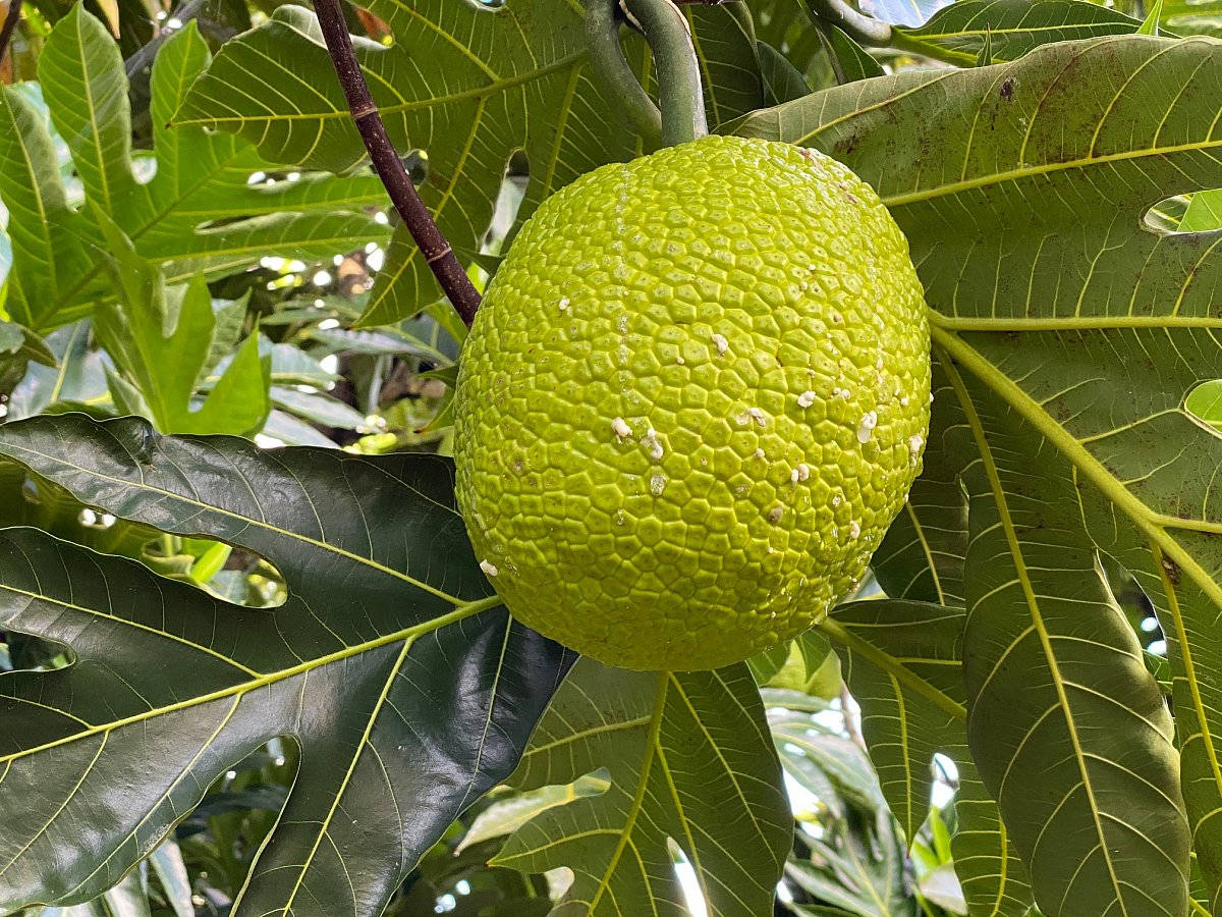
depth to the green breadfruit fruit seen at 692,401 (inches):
21.5
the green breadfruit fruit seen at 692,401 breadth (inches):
6.1
